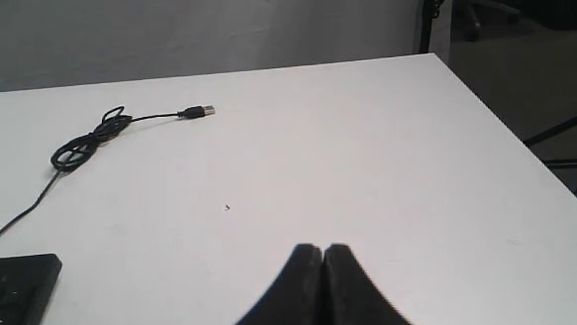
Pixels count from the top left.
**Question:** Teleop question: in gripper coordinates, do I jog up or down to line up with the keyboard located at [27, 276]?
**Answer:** down

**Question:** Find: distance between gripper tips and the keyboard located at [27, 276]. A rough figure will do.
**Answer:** roughly 30 centimeters

